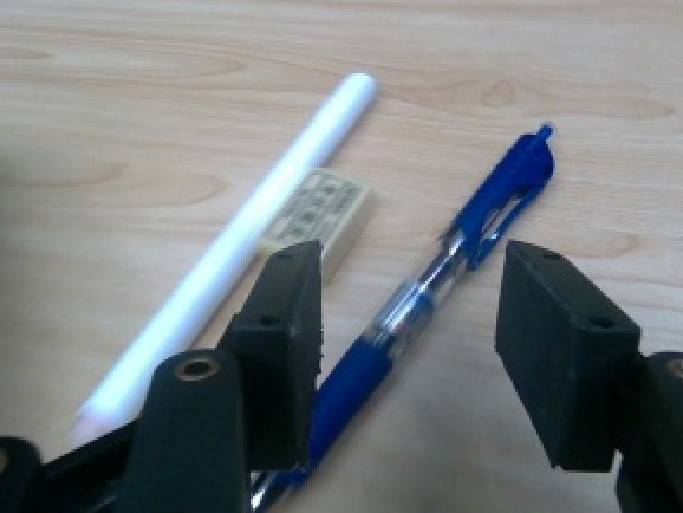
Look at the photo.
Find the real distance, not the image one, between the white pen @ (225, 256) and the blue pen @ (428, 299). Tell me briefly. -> ~6.0 cm
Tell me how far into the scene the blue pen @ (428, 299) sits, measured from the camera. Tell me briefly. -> Roughly 13.8 cm from the viewpoint.
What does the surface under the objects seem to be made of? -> It seems to be made of light wood, or a laminate with a wood-grain look.
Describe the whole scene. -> A blue pen with a clear section lies on a pale wood-grain surface, with a long white stick-shaped object to its left. Between them is a small beige block with markings on its top. The two black jaws of a gripper reach in from the bottom of the view.
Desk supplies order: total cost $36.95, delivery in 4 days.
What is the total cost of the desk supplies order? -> The total cost of the order is $36.95.
